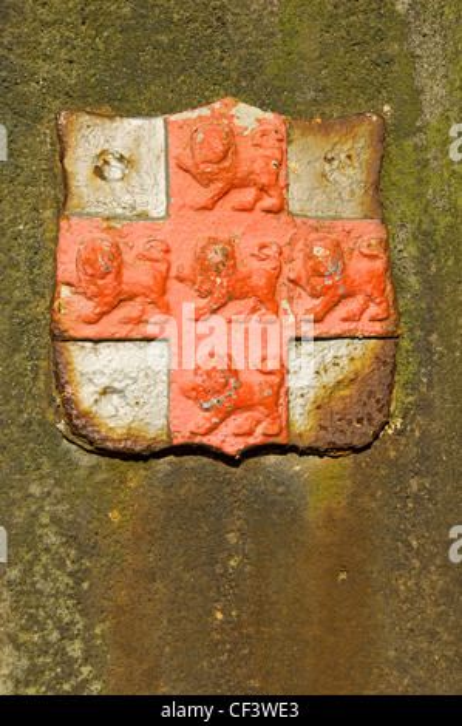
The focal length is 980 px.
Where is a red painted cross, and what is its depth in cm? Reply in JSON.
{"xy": [223, 275], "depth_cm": 82.8}
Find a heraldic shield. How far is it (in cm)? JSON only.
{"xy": [221, 283], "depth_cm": 83.0}
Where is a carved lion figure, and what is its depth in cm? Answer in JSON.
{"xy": [237, 164], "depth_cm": 83.2}
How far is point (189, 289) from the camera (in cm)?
83.6
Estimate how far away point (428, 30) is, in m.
0.859
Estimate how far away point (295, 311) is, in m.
0.850
